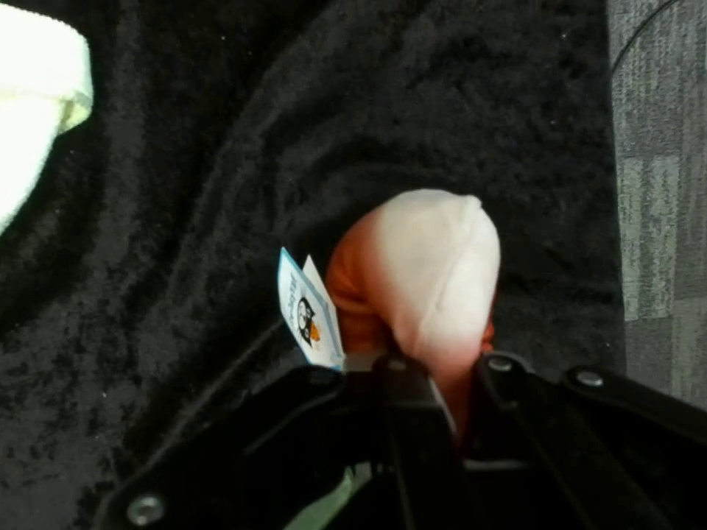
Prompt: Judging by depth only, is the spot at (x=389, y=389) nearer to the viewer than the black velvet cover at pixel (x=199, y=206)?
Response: yep

